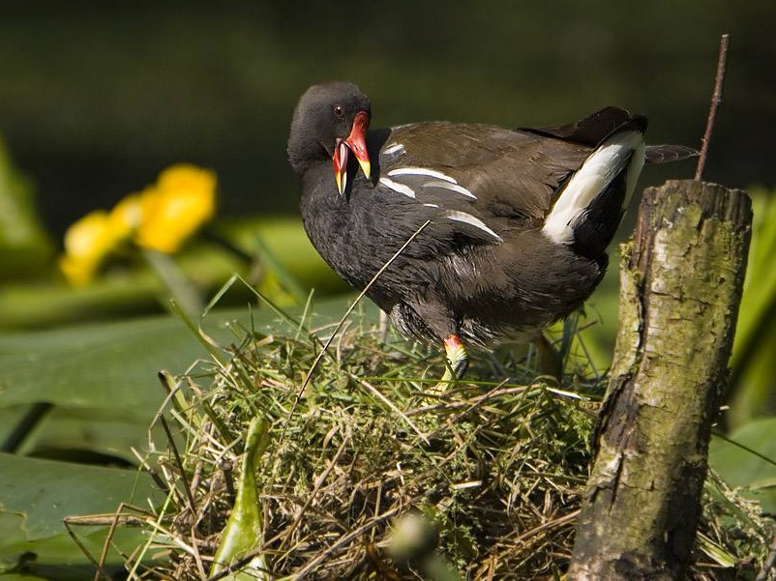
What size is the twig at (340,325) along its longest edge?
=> Estimated 6.1 inches.
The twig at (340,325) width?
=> Somewhere near 0.1 inches.
